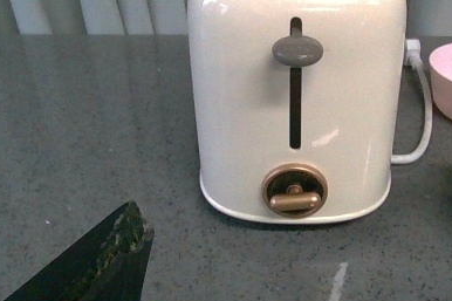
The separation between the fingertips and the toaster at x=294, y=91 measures 0.147 m.
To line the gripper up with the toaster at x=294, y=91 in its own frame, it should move 0.006 m left and 0.048 m down.
